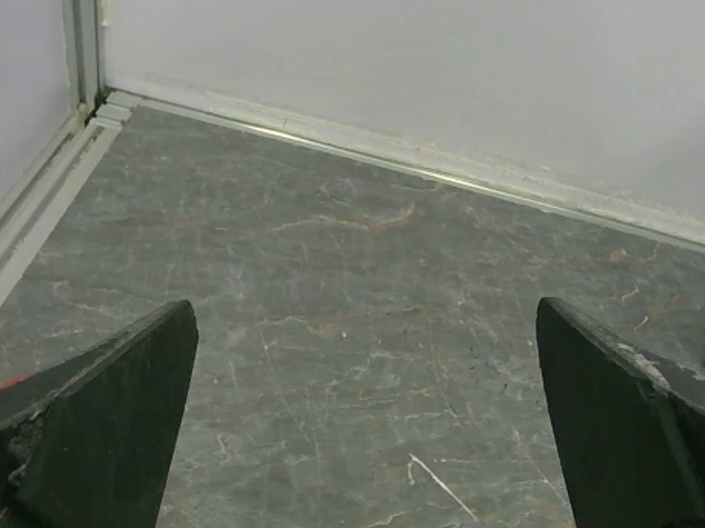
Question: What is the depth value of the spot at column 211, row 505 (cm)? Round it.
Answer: roughly 42 centimetres

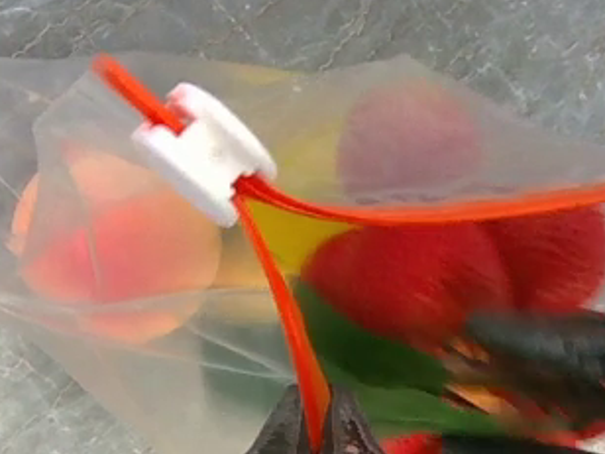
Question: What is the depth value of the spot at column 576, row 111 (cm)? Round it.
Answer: roughly 40 centimetres

